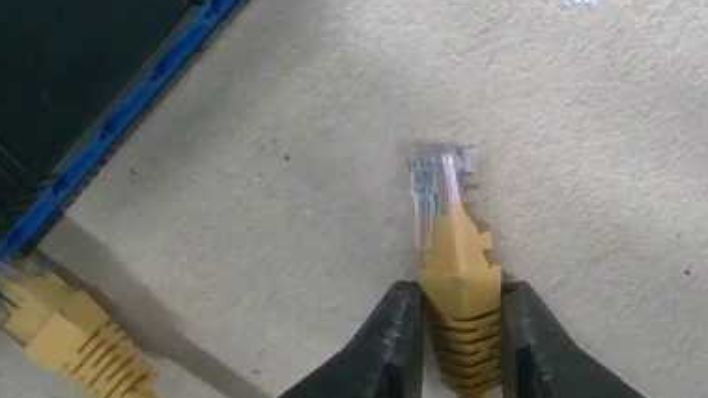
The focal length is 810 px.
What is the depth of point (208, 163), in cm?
15.2
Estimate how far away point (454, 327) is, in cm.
14.4
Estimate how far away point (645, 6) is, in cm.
13.6
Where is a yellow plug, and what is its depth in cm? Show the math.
Pixel: (73, 341)
Edges: (65, 379), (118, 326)
Span in the image = √((118 - 65)² + (379 - 326)²) = 75 px
Physical span ≈ 1.3 cm
Depth = focal length · physical span / span in the image = 810 · 1.3 / 75 = 14.0 cm
